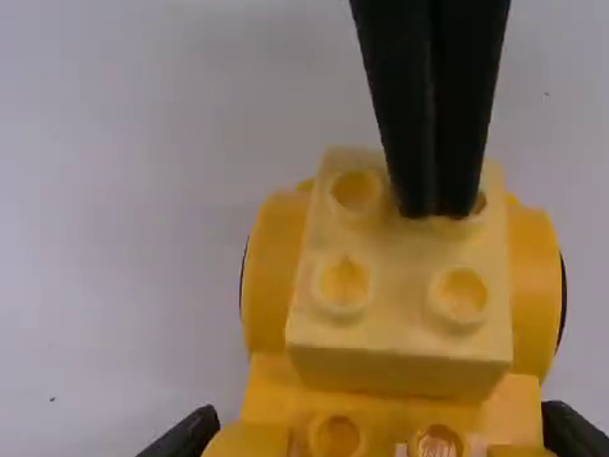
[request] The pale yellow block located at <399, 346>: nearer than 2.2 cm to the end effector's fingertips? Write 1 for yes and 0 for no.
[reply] 0
